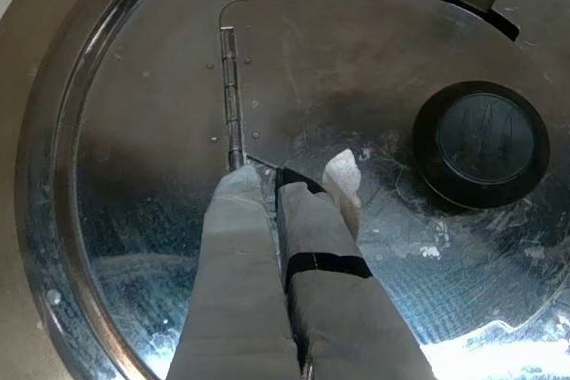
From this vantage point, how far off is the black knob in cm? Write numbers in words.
nineteen centimetres
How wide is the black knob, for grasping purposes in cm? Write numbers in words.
four centimetres
